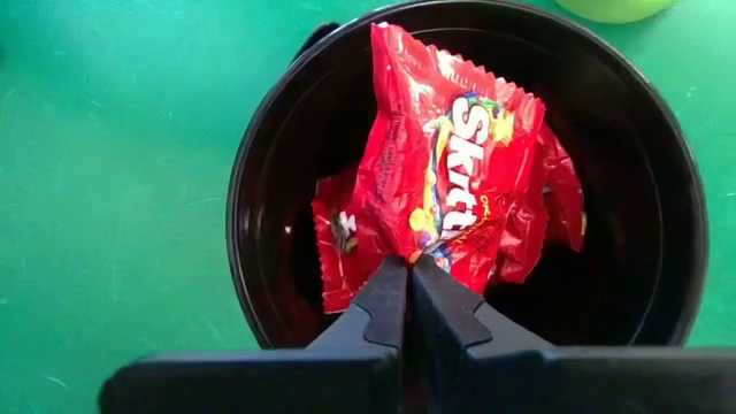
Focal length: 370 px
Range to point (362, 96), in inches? 6
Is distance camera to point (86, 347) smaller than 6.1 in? no
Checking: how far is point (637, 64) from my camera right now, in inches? 9
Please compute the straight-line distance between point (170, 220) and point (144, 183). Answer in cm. 3
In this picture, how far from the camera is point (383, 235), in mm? 105
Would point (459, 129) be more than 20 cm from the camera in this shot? no
